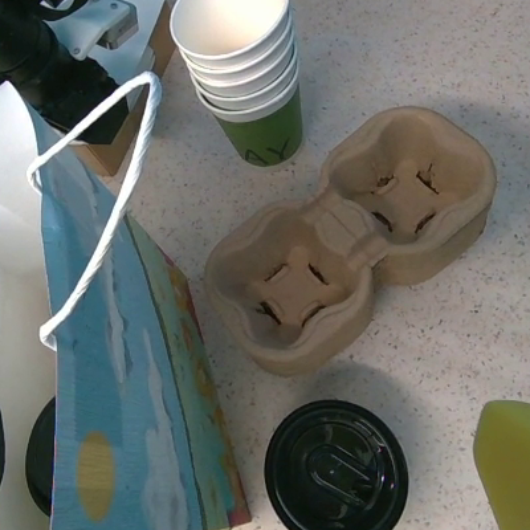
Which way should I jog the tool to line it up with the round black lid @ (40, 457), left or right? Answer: left
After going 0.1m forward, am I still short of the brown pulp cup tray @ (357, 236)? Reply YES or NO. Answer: YES
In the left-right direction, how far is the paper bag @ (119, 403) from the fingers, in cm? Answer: left 5
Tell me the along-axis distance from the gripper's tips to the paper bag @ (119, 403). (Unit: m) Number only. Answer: 0.09
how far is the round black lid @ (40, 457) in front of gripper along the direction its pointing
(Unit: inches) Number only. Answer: 6
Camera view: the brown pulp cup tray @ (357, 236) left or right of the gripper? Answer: right
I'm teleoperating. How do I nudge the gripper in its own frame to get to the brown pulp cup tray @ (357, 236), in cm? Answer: right 9 / down 8 / forward 25
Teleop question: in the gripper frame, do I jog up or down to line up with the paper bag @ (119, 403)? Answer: down
